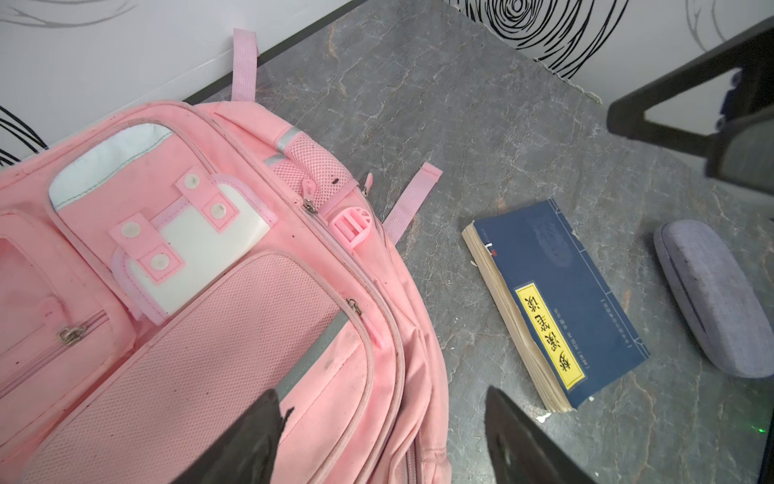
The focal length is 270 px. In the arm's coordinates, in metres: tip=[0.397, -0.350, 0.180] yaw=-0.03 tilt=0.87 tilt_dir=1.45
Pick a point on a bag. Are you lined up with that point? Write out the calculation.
Bag: at (205, 274)
Spot straight below the gripper: (366, 386)
Offset right in the image: about -0.132 m
Offset up in the image: about 0.079 m
Image right, in the arm's axes = (cos(yaw), sin(yaw)) = (cos(-0.03), sin(-0.03)) = (1.000, -0.030)
Image up, in the arm's axes = (-sin(yaw), cos(yaw)) = (0.030, 1.000)
Move = offset right * image right + offset up * image up = -0.132 * (1.000, -0.030) + 0.079 * (0.030, 1.000) = (-0.130, 0.083) m
New position = tip + move = (0.397, -0.350) + (-0.130, 0.083) = (0.267, -0.267) m
Distance to move = sqrt((-0.130)^2 + 0.083^2) = 0.154 m
Lined up (within 0.02 m)? 0.154 >= 0.02, so no
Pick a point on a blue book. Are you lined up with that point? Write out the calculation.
Blue book: at (587, 340)
Spot straight below the gripper: (366, 386)
Offset right in the image: about 0.225 m
Offset up in the image: about 0.033 m
Image right, in the arm's axes = (cos(yaw), sin(yaw)) = (cos(-0.03), sin(-0.03)) = (1.000, -0.030)
Image up, in the arm's axes = (-sin(yaw), cos(yaw)) = (0.030, 1.000)
Move = offset right * image right + offset up * image up = 0.225 * (1.000, -0.030) + 0.033 * (0.030, 1.000) = (0.226, 0.026) m
New position = tip + move = (0.397, -0.350) + (0.226, 0.026) = (0.623, -0.324) m
Distance to move = sqrt(0.226^2 + 0.026^2) = 0.227 m
Lined up (within 0.02 m)? 0.227 >= 0.02, so no
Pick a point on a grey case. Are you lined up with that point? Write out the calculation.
Grey case: at (691, 264)
Spot straight below the gripper: (366, 386)
Offset right in the image: about 0.352 m
Offset up in the image: about 0.104 m
Image right, in the arm's axes = (cos(yaw), sin(yaw)) = (cos(-0.03), sin(-0.03)) = (1.000, -0.030)
Image up, in the arm's axes = (-sin(yaw), cos(yaw)) = (0.030, 1.000)
Move = offset right * image right + offset up * image up = 0.352 * (1.000, -0.030) + 0.104 * (0.030, 1.000) = (0.355, 0.093) m
New position = tip + move = (0.397, -0.350) + (0.355, 0.093) = (0.752, -0.257) m
Distance to move = sqrt(0.355^2 + 0.093^2) = 0.367 m
Lined up (within 0.02 m)? 0.367 >= 0.02, so no
